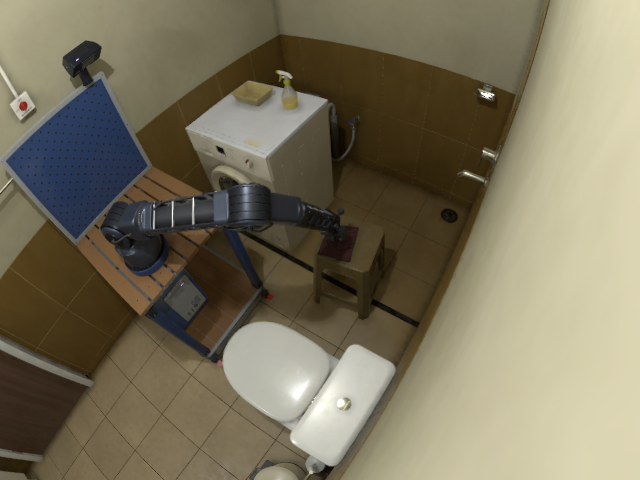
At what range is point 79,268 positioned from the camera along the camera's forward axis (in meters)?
1.45

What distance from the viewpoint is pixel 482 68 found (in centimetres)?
144.4

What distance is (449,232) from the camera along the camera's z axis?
216.4cm

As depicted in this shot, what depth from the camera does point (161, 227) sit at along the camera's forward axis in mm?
950

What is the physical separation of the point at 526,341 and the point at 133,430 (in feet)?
7.11

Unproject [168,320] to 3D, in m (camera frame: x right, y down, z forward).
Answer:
(-0.631, 0.335, 1.254)

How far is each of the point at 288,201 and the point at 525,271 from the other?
81.5 cm

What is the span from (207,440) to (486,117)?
94.59 inches

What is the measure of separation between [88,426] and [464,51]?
3.15 metres

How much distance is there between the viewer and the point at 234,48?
1.73m

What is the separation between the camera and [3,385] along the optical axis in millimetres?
1072

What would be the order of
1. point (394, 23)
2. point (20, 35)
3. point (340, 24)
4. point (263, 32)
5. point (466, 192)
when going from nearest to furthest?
point (20, 35)
point (394, 23)
point (340, 24)
point (263, 32)
point (466, 192)

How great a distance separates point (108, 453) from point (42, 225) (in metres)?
1.41

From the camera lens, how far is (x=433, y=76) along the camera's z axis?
5.433ft

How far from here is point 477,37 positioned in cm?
132.6

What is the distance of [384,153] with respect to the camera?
7.733 ft

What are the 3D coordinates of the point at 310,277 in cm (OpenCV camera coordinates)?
(-5.9, 23.4, 205.7)

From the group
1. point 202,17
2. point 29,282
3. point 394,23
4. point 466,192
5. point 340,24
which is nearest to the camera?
point 29,282

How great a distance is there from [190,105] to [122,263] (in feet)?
3.23

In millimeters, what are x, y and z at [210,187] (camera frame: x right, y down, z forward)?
(-741, -355, 2142)

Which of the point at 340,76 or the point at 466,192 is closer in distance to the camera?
the point at 340,76

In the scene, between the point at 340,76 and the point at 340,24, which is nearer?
the point at 340,24

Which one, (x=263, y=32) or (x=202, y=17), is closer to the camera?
(x=202, y=17)
